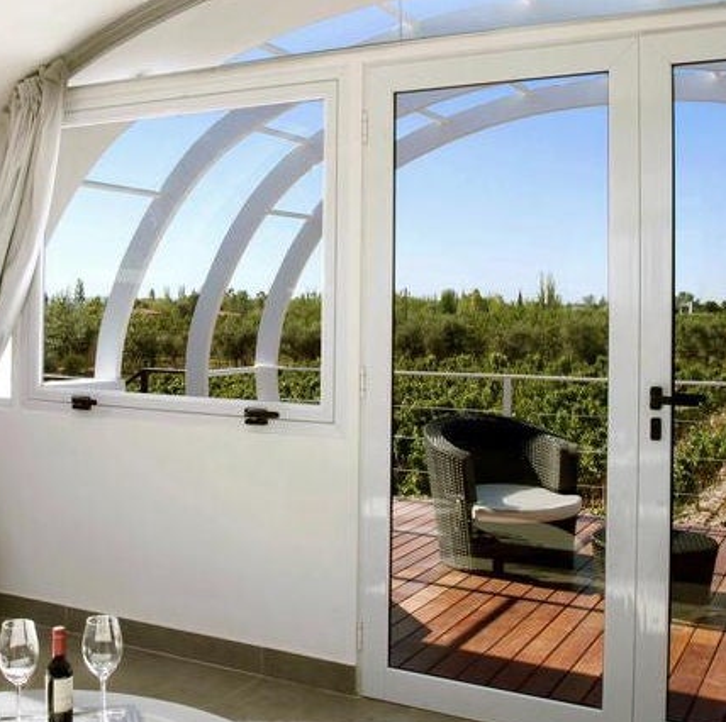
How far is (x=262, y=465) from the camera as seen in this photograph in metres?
3.97

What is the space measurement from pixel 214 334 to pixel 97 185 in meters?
1.00

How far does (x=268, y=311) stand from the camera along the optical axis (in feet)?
13.2

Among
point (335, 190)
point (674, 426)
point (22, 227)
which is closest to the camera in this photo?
point (674, 426)

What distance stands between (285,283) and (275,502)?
867 millimetres

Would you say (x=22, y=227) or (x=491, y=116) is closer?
(x=491, y=116)

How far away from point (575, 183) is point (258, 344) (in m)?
1.48

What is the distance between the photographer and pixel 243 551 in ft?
13.2

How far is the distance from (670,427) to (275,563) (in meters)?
1.66

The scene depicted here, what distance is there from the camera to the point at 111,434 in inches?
172

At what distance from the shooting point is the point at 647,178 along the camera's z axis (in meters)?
3.17

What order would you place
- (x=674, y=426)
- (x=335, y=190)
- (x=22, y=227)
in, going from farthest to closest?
(x=22, y=227) → (x=335, y=190) → (x=674, y=426)

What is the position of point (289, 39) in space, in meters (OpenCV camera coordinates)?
(-0.30, -1.31, 3.96)

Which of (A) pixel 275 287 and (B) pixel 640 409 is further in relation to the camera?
(A) pixel 275 287

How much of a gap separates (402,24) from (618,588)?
2.20 m

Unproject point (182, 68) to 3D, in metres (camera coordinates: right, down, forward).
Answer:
(-0.77, -1.26, 4.23)

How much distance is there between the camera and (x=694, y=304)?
3133 millimetres

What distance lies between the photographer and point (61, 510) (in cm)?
454

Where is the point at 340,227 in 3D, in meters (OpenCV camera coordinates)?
(-0.09, -0.52, 3.79)

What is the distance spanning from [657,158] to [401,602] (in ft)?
6.05

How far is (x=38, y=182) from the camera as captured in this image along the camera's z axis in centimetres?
452

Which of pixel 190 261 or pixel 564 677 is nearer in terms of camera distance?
pixel 564 677

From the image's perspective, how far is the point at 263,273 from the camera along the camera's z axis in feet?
13.2
